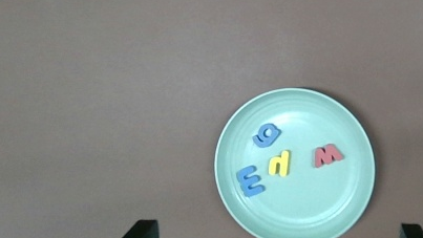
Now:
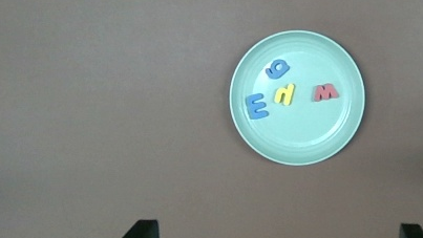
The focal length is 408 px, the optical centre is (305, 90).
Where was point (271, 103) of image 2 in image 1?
[266, 175]
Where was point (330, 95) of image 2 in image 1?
[332, 158]
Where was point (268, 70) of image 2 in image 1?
[256, 138]
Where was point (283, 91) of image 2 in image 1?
[278, 160]
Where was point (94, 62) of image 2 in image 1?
[68, 154]
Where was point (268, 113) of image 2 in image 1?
[264, 188]
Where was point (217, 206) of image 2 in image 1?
out of view
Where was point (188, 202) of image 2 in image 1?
out of view
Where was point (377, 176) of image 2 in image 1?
out of view
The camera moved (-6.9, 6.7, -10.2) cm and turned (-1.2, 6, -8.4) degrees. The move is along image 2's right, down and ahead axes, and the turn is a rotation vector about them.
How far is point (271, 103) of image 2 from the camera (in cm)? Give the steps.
Match in image 1: (266, 175)
Lens distortion: small
With the camera's turn undone = (266, 175) rotated by (1.2, -6, 8.4) degrees = (211, 158)
Parallax in x = 211 - 271 = -60 px
Pixels from centre = 211 - 305 = -94 px
Depth = (focal length * move right - pixels from centre * move ahead) / parallax = (408 * (-6.9) - (-94) * (-10.2)) / (-60) = (-2815.2 - 958.8) / (-60) = -3774 / (-60) = 62.9 cm
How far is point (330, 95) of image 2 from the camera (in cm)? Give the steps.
Match in image 1: (332, 158)
Lens distortion: small
With the camera's turn undone = (332, 158) rotated by (1.2, -6, 8.4) degrees = (280, 149)
Parallax in y = 149 - 95 = 54 px
Pixels from centre = 149 - 90 = 59 px
Depth = (focal length * move down - pixels from centre * move ahead) / parallax = (408 * 6.7 - 59 * (-10.2)) / 54 = (2733.6 - (-601.8)) / 54 = 3335.4 / 54 = 61.8 cm
